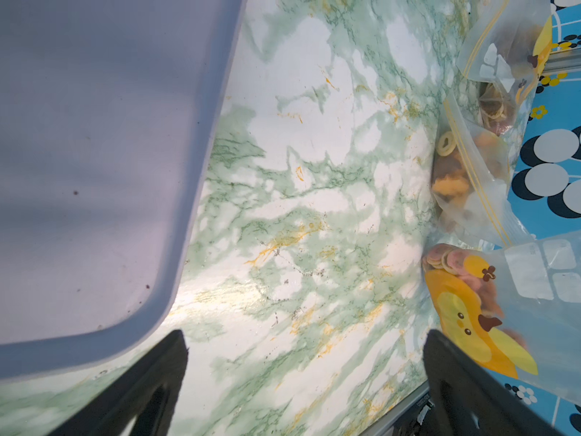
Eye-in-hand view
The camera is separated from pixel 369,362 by 335 mm.
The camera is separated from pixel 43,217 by 115 mm.
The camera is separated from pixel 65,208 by 119 mm.
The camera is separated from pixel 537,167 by 606 mm.
